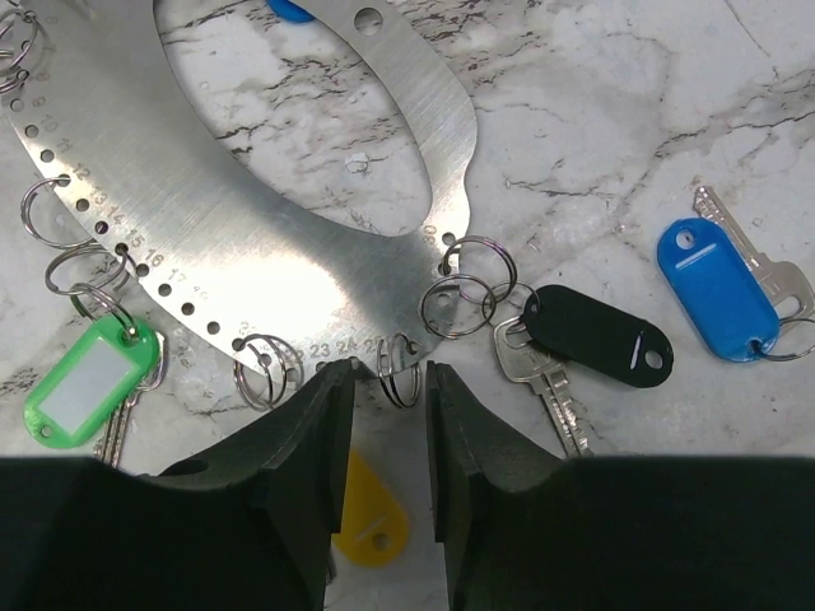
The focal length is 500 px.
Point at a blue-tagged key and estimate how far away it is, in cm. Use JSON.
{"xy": [731, 312], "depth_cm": 15.4}
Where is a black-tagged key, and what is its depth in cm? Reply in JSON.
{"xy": [573, 325], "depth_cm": 15.4}
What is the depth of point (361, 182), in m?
0.162
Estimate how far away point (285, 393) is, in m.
0.158
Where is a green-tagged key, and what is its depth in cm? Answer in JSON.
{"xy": [108, 362], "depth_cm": 15.7}
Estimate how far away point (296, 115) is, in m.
0.164
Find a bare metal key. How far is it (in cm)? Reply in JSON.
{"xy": [525, 363], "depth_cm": 15.8}
